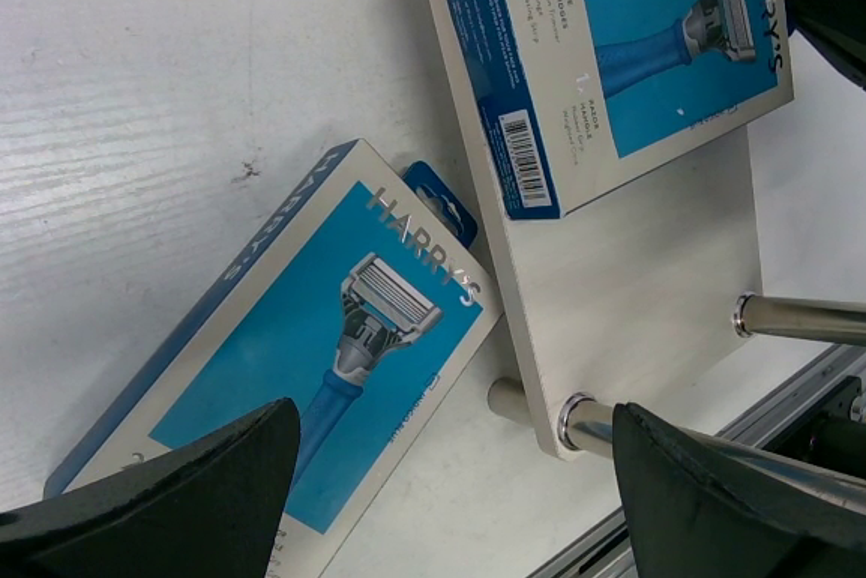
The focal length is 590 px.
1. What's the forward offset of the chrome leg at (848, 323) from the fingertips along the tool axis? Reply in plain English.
The chrome leg at (848, 323) lies ahead of the gripper tips, along the gripper axis, by 13.9cm.
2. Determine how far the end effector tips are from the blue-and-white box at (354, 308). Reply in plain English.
The gap from the gripper tips to the blue-and-white box at (354, 308) is around 12.7cm.
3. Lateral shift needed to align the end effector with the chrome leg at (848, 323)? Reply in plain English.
To be in line with the chrome leg at (848, 323), the fingertips should slide 21.2cm to the right.
